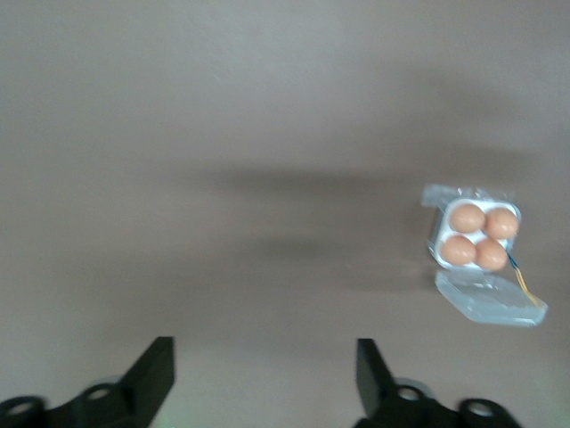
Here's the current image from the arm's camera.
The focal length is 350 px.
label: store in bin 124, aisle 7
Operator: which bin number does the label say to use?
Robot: the label says to use bin 124.
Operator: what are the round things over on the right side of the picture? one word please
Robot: eggs
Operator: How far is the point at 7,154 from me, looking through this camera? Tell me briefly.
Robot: Around 43.8 centimetres.
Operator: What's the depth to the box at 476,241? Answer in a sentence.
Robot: It's roughly 46.4 centimetres from the lens.
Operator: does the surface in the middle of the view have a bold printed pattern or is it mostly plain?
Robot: it's mostly plain grey with some soft, blurry shadows.
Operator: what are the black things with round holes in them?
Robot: the gripper's fingers
